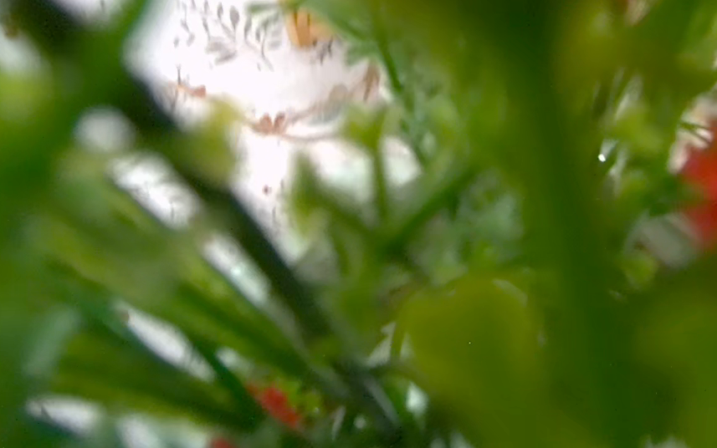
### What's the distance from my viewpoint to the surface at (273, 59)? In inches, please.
around 11.7 in

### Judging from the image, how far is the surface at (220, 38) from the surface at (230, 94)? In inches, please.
around 1.2 in

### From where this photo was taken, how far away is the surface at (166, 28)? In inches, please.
around 12.1 in

